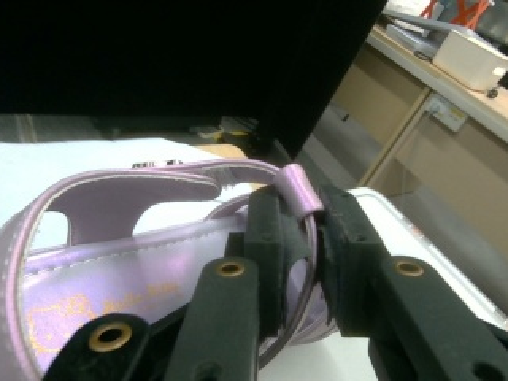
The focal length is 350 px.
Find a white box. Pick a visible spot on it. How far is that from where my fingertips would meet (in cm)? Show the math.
Where the fingertips would meet: at (293, 210), depth ≈ 11.2 cm
White box: at (465, 57), depth ≈ 140.2 cm
Forward = object depth - fingertip depth = 140.2 - 11.2 = 129.0 cm
Right of the fingertips ≈ 80.9 cm
Down from the fingertips ≈ -54.9 cm
Straight-line distance = √(forward² + right² + down²) = √(129.0² + 80.9² + (-54.9)²) = 161.9 cm
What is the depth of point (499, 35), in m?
3.806
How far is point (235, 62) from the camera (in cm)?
138.1
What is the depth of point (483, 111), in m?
1.319
